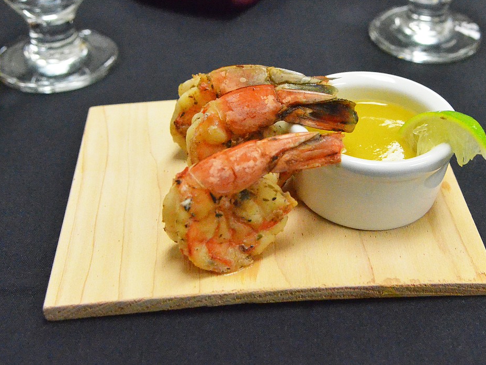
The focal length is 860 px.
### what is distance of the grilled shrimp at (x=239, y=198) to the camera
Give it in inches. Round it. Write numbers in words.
Fifteen inches.

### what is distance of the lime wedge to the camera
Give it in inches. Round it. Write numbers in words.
Sixteen inches.

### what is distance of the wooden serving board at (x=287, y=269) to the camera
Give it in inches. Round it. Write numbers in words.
Sixteen inches.

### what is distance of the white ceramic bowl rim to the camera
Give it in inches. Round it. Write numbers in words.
Fifteen inches.

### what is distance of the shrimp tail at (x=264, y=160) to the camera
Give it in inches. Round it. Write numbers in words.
Fifteen inches.

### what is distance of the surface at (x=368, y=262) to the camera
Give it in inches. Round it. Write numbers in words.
Sixteen inches.

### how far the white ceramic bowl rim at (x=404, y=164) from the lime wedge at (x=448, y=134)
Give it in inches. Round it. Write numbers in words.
One inch.

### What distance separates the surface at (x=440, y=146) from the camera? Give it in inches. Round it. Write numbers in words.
Sixteen inches.

